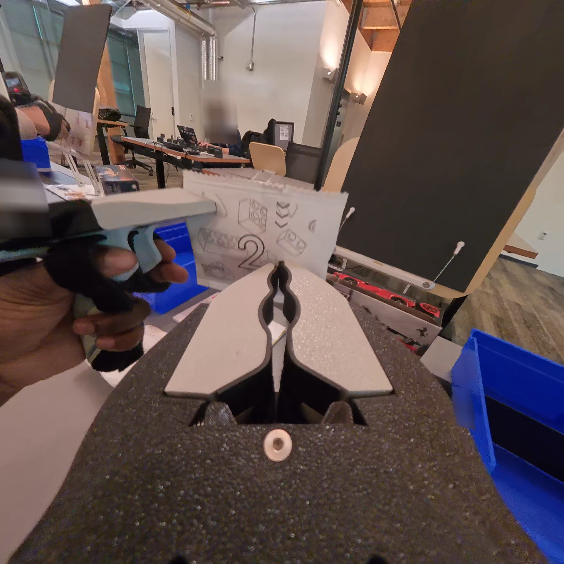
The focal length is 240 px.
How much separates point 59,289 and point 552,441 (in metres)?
0.566

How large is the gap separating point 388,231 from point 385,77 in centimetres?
28.2

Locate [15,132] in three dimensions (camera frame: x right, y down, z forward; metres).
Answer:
(-0.174, -0.098, 0.155)

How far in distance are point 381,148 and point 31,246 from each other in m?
0.522

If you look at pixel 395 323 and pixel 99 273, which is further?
pixel 395 323

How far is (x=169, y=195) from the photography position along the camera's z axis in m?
0.124

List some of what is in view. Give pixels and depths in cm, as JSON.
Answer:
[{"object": "grey table", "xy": [45, 427], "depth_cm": 28.8}, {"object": "black panel", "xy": [442, 152], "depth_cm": 41.4}, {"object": "bag", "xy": [265, 226], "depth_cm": 13.3}]

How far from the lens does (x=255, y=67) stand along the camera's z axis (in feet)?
14.752

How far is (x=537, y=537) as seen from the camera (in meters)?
0.240

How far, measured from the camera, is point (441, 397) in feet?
0.204

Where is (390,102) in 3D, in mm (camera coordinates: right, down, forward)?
(202, -334, 441)

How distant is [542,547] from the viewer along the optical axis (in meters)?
0.231

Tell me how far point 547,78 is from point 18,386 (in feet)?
2.266

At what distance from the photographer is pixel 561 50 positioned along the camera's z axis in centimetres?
33.9

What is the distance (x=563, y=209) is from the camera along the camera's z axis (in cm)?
314.9

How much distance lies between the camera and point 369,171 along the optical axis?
0.472 meters

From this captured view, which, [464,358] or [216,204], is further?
[464,358]

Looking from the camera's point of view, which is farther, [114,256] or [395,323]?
[395,323]
